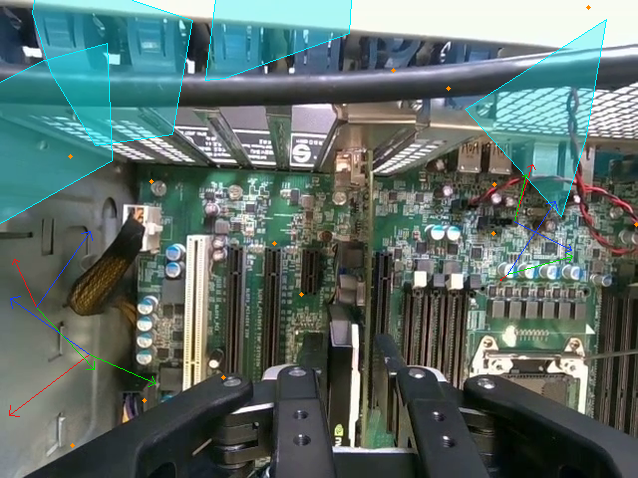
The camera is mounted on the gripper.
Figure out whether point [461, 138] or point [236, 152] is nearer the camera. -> point [461, 138]
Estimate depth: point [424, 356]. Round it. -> 23 cm
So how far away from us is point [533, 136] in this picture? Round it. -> 20 cm
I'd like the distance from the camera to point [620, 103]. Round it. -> 14 cm
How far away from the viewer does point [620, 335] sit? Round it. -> 24 cm
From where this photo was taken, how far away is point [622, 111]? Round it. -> 15 cm
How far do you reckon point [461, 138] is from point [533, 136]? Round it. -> 9 cm
